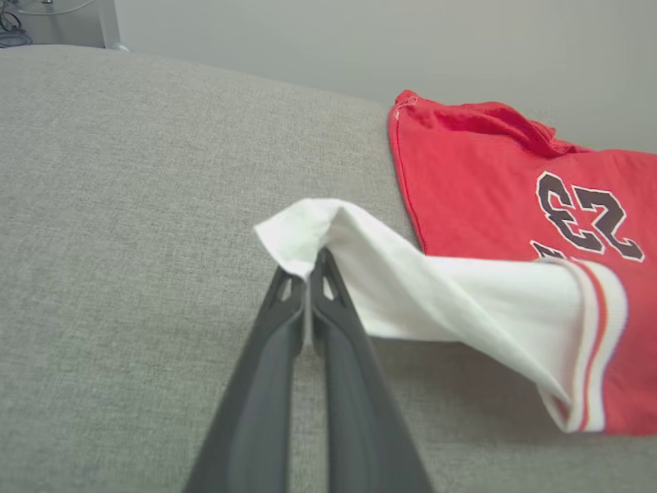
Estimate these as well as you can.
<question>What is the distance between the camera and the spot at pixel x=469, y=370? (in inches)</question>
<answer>7.2 in</answer>
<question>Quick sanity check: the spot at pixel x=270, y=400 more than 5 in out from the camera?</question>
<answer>No</answer>
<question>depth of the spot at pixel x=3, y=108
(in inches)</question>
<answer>8.3 in</answer>
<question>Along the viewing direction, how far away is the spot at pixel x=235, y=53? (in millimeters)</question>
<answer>525 mm</answer>
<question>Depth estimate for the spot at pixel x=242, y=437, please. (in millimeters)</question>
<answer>53 mm</answer>
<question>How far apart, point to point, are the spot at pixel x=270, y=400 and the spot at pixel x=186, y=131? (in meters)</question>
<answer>0.231 m</answer>
